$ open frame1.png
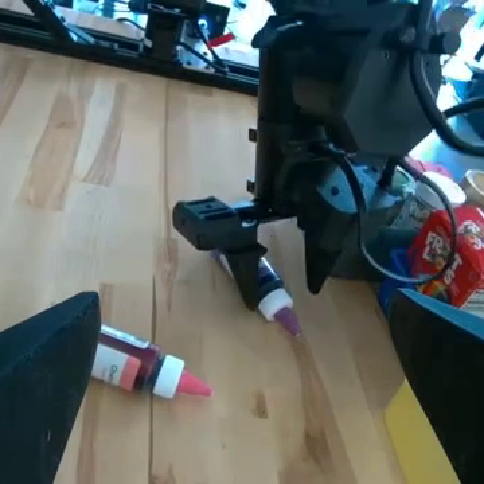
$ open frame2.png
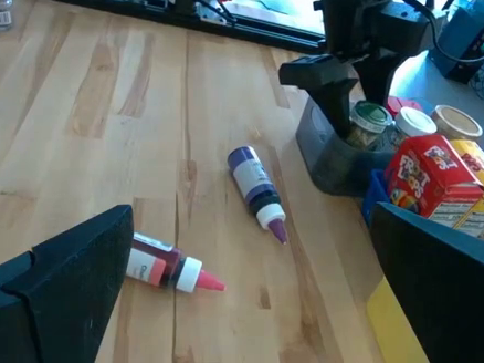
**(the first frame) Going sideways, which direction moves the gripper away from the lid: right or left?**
right

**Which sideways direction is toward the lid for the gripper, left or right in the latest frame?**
right

